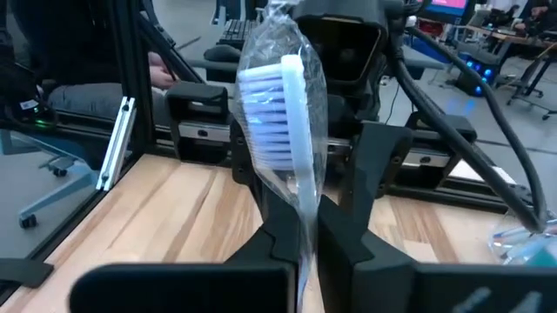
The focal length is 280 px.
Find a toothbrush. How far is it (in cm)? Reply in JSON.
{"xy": [271, 83], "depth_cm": 8.4}
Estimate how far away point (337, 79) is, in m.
0.17
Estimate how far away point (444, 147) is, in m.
0.18
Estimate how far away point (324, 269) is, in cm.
8.0
